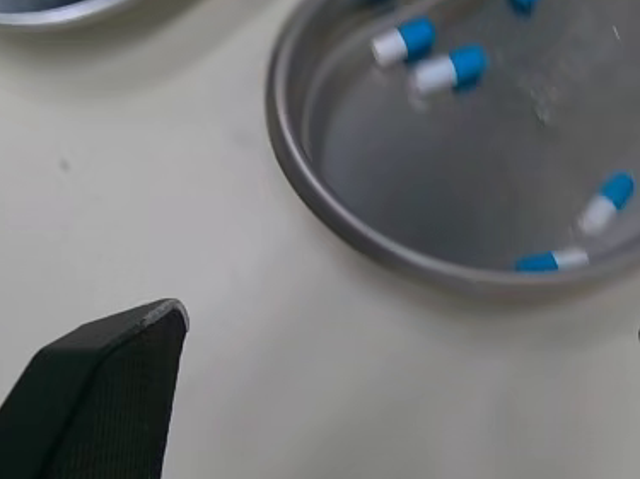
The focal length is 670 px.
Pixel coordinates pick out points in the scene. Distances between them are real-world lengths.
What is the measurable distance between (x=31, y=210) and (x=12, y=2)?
58 millimetres

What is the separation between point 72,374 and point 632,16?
193mm

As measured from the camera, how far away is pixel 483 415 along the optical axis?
0.510 feet

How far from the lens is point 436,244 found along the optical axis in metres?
0.174

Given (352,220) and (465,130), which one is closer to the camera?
(352,220)

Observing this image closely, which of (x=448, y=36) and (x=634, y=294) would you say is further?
(x=448, y=36)

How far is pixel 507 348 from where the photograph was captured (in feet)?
0.534

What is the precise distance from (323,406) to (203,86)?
0.330ft

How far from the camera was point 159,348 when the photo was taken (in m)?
0.092

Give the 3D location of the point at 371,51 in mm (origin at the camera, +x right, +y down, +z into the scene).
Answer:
(15, -54, 194)

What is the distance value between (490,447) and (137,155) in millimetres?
124

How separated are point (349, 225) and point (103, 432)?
0.095m

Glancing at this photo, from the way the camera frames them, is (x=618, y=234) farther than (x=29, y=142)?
No

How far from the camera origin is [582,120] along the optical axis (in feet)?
0.610

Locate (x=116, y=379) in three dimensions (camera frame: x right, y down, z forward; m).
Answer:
(-0.023, 0.016, 0.075)

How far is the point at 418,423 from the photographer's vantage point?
156 millimetres

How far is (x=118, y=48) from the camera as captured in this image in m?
0.207

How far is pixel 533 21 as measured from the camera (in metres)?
0.199

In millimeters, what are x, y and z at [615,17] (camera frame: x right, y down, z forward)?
(89, -67, 198)

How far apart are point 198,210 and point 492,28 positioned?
102 mm

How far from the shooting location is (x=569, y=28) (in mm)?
197
